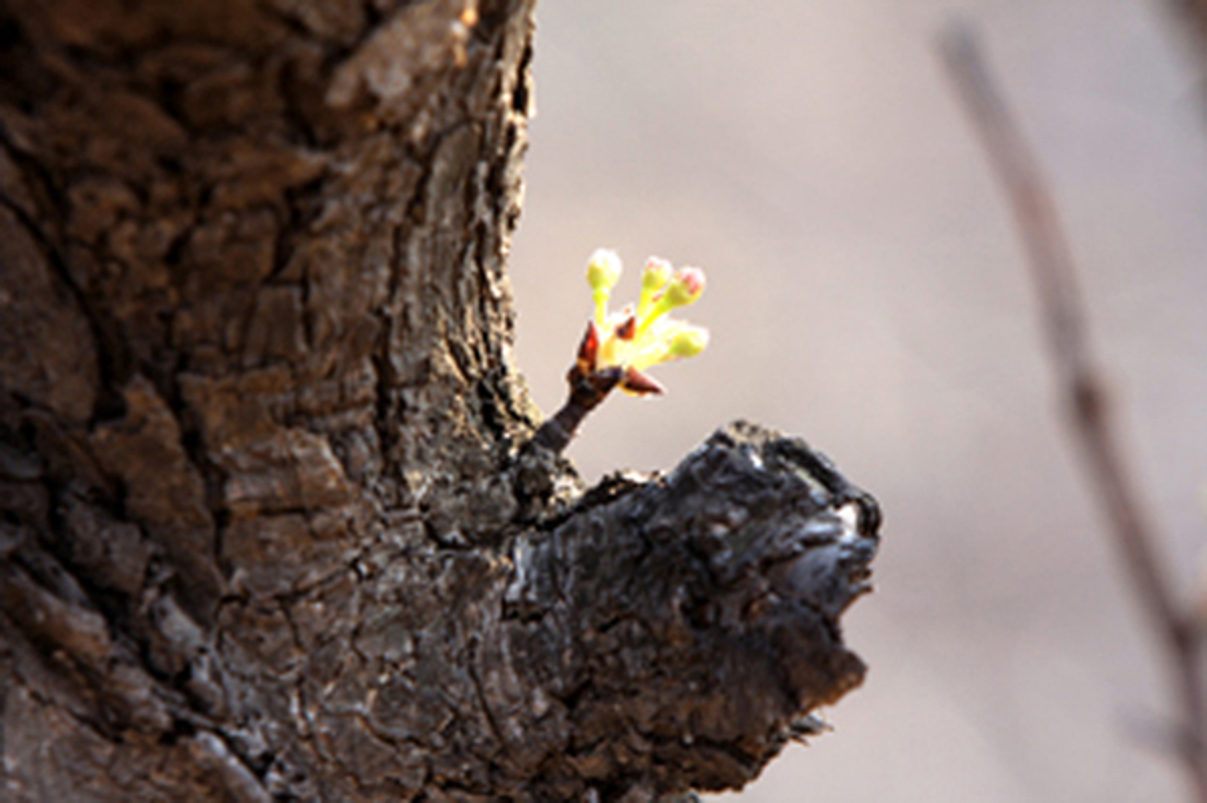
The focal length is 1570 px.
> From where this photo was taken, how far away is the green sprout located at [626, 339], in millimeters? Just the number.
183
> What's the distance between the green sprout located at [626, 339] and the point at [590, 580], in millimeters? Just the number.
31
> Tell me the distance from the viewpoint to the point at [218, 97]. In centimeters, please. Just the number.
13.9
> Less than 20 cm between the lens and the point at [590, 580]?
Yes.
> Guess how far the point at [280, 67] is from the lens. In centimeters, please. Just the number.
13.9
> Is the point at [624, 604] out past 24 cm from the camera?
No.
